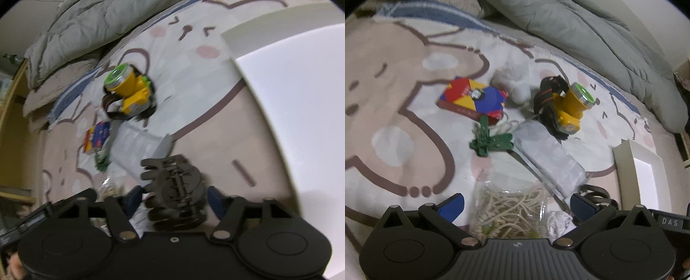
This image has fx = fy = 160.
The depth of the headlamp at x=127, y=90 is 23.0cm.
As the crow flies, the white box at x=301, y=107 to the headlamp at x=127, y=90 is 24.0cm.
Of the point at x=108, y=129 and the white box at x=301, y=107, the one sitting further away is the point at x=108, y=129.
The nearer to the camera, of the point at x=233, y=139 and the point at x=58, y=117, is the point at x=233, y=139.
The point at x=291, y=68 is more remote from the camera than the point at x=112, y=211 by 7.1cm.
